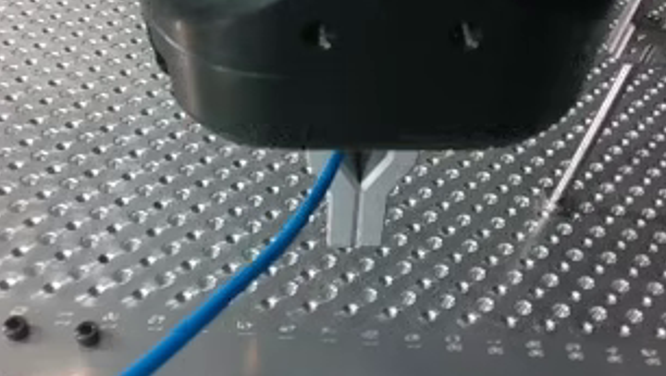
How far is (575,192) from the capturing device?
1.362ft

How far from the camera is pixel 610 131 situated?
473 mm

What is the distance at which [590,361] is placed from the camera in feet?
1.056

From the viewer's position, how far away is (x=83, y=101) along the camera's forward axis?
1.332 ft

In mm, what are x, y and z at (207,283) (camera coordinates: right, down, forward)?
(-61, 47, 320)

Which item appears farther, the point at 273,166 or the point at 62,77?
the point at 62,77

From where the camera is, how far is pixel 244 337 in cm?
29.9

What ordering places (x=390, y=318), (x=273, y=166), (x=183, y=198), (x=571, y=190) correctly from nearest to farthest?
(x=390, y=318) → (x=183, y=198) → (x=273, y=166) → (x=571, y=190)

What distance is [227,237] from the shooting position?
343 millimetres

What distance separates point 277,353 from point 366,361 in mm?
41

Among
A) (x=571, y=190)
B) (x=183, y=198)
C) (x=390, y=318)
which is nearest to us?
(x=390, y=318)

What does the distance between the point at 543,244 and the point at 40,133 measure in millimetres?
294

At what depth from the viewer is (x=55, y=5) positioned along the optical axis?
481mm

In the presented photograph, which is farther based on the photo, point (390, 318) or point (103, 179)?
point (103, 179)

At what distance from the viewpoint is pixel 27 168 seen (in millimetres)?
355

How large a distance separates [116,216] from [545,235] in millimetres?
237

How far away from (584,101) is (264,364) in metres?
0.331

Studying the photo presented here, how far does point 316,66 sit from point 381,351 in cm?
24.4

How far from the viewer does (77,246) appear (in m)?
0.321

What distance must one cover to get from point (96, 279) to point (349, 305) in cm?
12.1

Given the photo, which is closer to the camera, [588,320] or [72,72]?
[588,320]

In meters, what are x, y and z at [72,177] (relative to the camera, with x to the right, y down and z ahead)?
(-0.142, -0.006, 0.356)

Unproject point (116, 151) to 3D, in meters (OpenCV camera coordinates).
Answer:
(-0.125, -0.021, 0.377)
